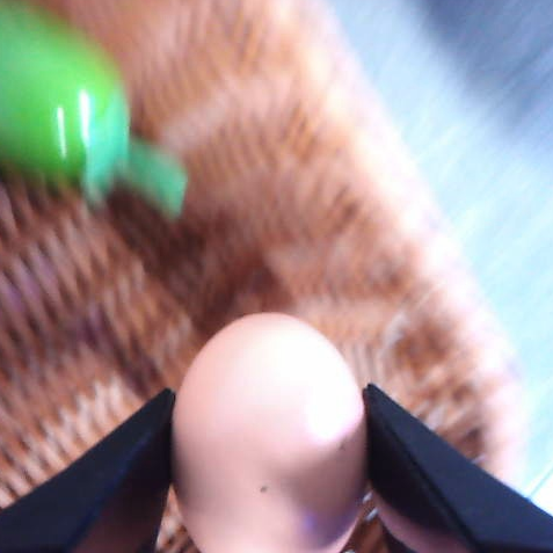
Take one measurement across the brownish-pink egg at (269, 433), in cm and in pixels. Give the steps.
Physical size ~ 3.8 cm
Edges: (173, 433), (364, 433)
Size in the image = 364 - 173 = 191 px
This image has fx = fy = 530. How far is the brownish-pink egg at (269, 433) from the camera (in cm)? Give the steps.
Depth = focal length * physical size / size in the image = 530 * 3.8 / 191 = 10.5 cm
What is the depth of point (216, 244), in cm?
15.4
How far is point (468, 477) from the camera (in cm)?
8.4
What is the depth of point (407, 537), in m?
0.09
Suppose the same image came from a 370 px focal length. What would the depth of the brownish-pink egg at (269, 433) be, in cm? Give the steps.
Depth = focal length * physical size / size in the image = 370 * 3.8 / 191 = 7.4 cm
